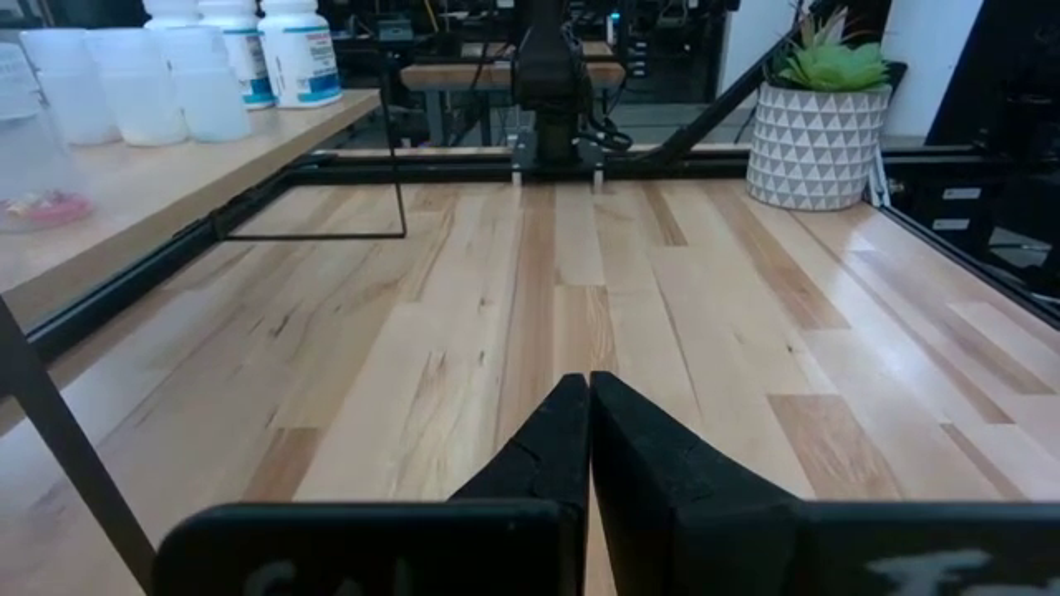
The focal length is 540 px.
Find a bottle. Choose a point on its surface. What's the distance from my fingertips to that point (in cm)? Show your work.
Where the fingertips would meet: at (585, 397), depth ≈ 11.0 cm
Bottle: at (295, 33), depth ≈ 38.4 cm
Forward = object depth - fingertip depth = 38.4 - 11.0 = 27.4 cm
Right of the fingertips ≈ -18.3 cm
Down from the fingertips ≈ -21.4 cm
Straight-line distance = √(forward² + right² + down²) = √(27.4² + (-18.3)² + (-21.4)²) = 39.3 cm
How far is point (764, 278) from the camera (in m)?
0.463
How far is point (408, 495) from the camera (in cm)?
27.2
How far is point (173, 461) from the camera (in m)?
0.296
